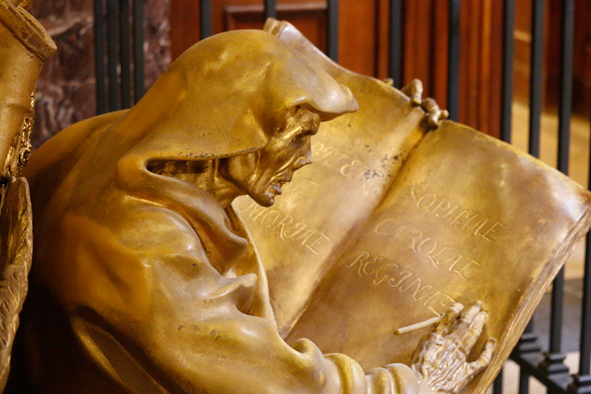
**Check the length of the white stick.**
0.10 metres

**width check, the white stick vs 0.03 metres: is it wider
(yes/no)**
no

